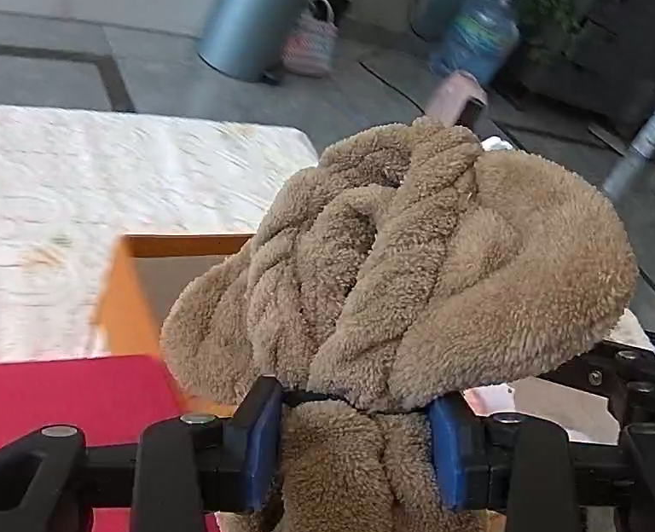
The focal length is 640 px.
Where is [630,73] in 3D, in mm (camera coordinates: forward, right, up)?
(2935, 1570, 995)

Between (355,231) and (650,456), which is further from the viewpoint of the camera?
(355,231)

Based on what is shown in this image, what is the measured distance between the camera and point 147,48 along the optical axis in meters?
1.657

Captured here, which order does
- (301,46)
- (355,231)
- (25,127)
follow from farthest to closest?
(301,46) → (25,127) → (355,231)

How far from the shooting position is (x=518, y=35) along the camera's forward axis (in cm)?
244.4

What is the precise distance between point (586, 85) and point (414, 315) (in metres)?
3.113

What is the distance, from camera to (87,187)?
1.662 ft

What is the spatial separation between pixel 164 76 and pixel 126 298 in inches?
55.37

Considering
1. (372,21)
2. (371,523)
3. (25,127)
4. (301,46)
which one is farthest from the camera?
(372,21)

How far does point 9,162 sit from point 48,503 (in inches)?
19.03

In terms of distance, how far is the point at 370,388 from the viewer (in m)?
0.126

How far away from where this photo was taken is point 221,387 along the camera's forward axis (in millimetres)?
152

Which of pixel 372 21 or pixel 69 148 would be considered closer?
pixel 69 148

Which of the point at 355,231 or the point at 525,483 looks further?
the point at 355,231

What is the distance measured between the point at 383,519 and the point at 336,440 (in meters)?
0.019

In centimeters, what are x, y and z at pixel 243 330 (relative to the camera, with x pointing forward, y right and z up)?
(15.2, -2.0, -1.6)

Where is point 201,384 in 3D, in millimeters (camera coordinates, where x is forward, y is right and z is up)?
(154, -31, -29)

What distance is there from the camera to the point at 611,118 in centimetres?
324.1

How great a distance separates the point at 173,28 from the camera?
1.750 metres

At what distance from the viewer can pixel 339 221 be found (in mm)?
143

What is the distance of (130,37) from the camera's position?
1656mm

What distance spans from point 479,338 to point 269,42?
172.0 cm

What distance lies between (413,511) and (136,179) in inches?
18.97
